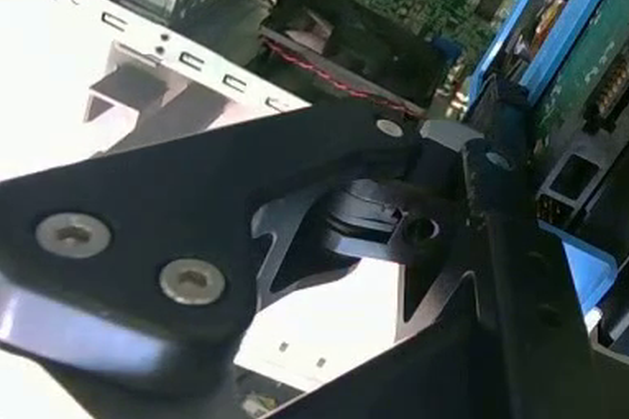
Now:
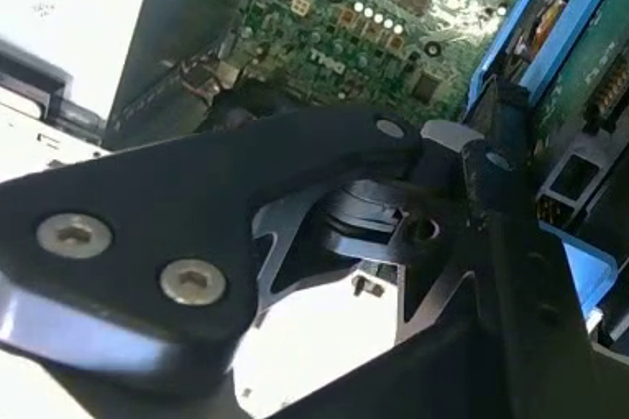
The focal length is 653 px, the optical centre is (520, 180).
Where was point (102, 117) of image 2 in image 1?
out of view
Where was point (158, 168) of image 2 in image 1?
on the gripper
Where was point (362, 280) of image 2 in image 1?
hidden
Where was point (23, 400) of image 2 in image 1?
on the gripper
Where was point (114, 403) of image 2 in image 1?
on the gripper
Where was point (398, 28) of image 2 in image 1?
out of view
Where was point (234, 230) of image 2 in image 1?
on the gripper
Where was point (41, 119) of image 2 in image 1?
out of view
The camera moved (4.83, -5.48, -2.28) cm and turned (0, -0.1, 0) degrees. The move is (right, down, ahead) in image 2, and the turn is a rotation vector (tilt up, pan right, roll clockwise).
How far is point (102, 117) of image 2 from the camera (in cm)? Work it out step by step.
Match in image 1: out of view, so can't triangulate
Depth by eye ≈ 33.2 cm
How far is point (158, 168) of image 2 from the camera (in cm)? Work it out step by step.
Match in image 1: it moves with the camera, so can't triangulate
Depth by eye ≈ 8.2 cm
